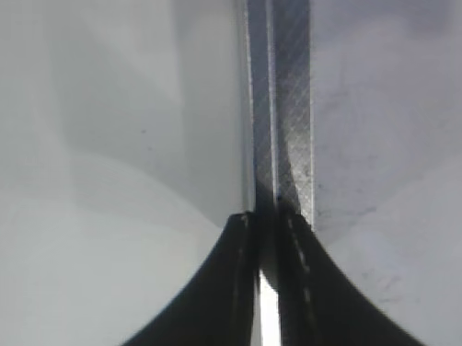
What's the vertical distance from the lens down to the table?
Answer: 11.1 cm.
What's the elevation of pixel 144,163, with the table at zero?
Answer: 0.0 cm.
